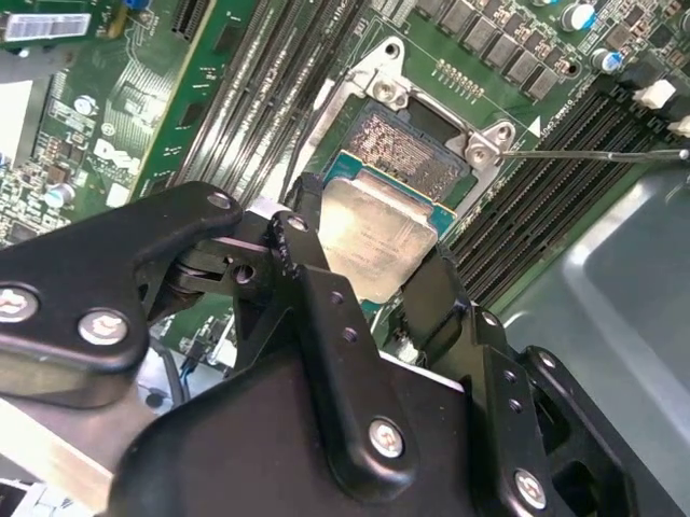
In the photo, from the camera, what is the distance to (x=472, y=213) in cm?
19.1

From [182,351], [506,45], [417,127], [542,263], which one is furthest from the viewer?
[182,351]

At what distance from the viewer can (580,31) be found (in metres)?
0.154

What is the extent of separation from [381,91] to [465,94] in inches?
1.32

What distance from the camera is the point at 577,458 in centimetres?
9.2

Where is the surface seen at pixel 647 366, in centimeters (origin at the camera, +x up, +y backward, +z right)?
(-3.7, -14.3, 10.3)

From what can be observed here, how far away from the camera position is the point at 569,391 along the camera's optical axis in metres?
0.103

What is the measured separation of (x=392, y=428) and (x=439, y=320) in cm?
6.7

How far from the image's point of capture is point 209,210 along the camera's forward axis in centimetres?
9.9

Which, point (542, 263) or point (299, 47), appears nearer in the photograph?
point (299, 47)

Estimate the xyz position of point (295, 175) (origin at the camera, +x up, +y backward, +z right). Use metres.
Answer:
(0.035, -0.183, -0.020)

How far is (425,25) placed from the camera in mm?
154

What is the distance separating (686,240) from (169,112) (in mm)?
188

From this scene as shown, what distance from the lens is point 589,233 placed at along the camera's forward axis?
0.637 ft

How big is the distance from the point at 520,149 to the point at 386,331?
11.0 cm

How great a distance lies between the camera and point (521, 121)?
0.560 feet

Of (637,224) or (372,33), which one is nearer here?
(372,33)

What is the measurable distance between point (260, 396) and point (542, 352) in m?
0.083

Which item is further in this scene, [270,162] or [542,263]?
[542,263]

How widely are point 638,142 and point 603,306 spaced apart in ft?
0.224

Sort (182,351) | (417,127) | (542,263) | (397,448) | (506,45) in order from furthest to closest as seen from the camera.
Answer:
(182,351) > (542,263) > (417,127) > (506,45) > (397,448)

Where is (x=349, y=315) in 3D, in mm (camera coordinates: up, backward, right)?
(-11, -84, 1)

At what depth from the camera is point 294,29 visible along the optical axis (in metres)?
0.154
